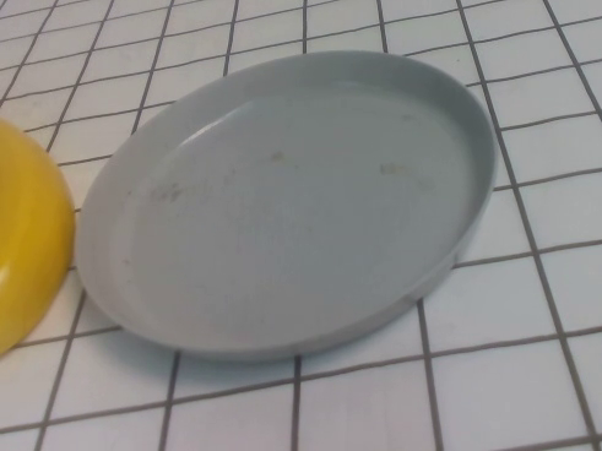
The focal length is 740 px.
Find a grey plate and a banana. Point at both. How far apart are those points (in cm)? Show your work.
Grey plate: pixel (298, 200), depth ≈ 34.4 cm
Banana: pixel (37, 206), depth ≈ 32.5 cm
Difference across the image ≈ 11.0 cm
Depth difference = 34.4 − 32.5 = 1.9 cm
Straight-line distance = √(difference across the image² + depth difference²) = √(11.0² + 1.9²) = 11.2 cm
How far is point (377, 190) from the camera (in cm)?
33.8
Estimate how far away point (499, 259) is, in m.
0.30
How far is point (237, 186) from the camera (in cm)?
35.8
